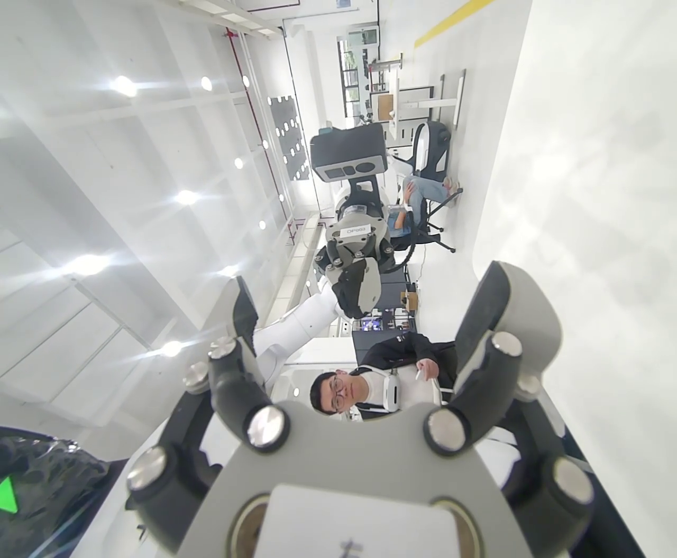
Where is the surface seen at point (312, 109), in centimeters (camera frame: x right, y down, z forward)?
(-121.6, -400.3, 618.9)

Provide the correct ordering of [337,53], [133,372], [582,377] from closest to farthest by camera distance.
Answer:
[582,377] → [133,372] → [337,53]

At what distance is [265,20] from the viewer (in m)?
5.50

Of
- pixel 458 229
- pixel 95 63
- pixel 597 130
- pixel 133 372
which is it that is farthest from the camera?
pixel 133 372

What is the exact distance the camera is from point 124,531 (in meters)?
0.26

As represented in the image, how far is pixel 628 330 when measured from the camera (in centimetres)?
23.5

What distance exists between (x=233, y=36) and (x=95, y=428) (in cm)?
756.2

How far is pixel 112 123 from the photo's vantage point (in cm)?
310.1

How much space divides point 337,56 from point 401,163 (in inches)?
181.75

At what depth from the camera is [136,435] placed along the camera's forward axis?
335.0 centimetres

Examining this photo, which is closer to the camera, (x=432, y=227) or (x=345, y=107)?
(x=432, y=227)

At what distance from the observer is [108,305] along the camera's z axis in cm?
314.1

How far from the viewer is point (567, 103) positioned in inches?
11.65

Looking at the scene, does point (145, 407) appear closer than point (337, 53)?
Yes

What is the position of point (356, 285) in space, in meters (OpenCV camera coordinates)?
(-0.002, 0.022, 0.213)

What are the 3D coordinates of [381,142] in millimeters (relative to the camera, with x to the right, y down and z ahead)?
(20, -101, 200)

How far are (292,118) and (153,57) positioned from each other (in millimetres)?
3214

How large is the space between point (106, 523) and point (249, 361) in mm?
431

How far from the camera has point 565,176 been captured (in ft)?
1.00

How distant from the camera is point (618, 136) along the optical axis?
237mm

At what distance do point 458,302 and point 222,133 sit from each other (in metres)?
5.28

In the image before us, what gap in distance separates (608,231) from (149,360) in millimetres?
4990

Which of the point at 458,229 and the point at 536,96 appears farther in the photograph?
the point at 458,229
